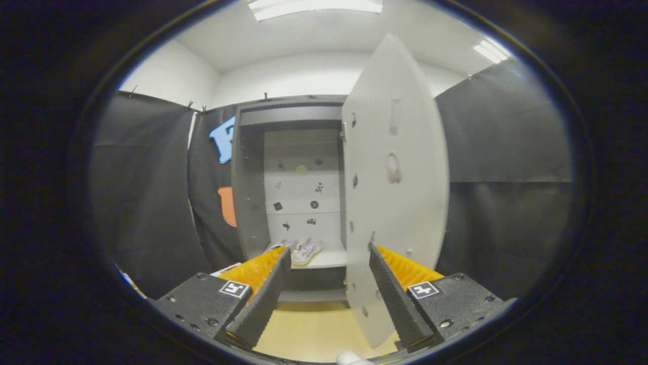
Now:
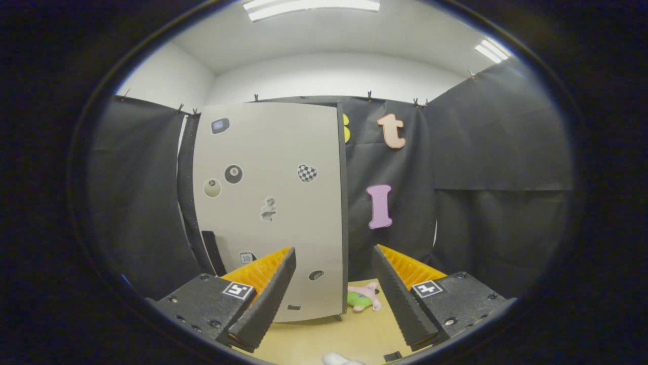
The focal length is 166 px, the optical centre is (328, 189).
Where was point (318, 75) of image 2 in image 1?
[322, 75]
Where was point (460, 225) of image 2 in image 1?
[458, 216]
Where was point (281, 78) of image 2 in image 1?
[286, 78]
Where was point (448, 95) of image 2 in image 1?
[446, 94]
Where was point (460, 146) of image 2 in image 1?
[457, 142]
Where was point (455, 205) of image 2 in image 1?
[453, 197]
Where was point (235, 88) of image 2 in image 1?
[241, 87]
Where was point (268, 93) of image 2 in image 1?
[275, 92]
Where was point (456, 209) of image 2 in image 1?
[455, 201]
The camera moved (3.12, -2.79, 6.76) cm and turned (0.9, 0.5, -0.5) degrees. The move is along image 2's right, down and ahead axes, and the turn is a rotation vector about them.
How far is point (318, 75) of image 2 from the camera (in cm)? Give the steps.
In image 1: (322, 75)
Lens distortion: too large to triangulate
Depth: about 108.4 cm
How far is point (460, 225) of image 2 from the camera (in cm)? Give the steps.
In image 1: (458, 216)
Lens distortion: too large to triangulate
Depth: about 76.7 cm
